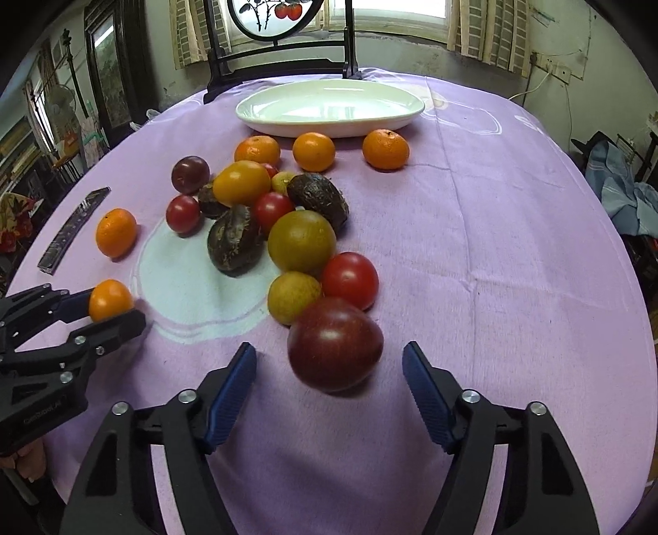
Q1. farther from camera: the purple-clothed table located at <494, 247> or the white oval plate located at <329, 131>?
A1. It would be the white oval plate.

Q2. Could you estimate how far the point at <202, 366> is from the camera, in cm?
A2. Depth: 12.0 cm.

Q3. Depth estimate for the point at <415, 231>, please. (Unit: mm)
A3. 169 mm.

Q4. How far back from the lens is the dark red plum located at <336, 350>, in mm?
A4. The depth is 90 mm.

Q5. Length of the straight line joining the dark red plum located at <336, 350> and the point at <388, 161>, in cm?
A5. They're about 18.0 cm apart.

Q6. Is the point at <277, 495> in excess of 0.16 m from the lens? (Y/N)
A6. N.

